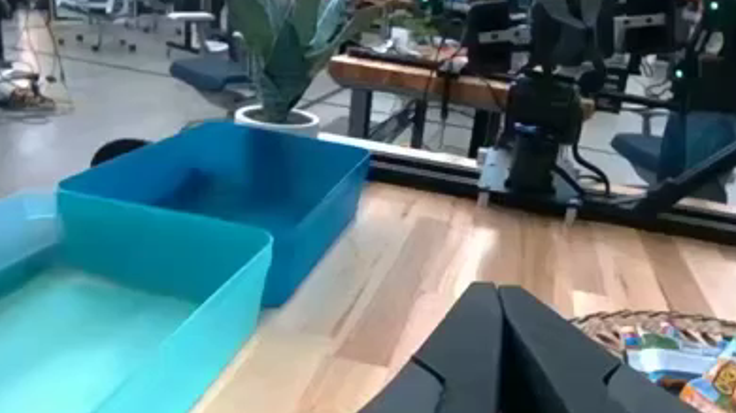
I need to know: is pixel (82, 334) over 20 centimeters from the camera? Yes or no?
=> yes
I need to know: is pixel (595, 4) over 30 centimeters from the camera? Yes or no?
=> yes
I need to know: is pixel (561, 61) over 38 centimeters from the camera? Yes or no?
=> yes
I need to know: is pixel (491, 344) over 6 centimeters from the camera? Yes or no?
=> yes
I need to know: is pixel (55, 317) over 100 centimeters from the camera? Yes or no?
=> no
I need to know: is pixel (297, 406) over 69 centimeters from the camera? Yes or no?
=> no
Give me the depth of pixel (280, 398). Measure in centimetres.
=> 37.8
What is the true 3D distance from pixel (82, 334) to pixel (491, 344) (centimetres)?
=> 40.4
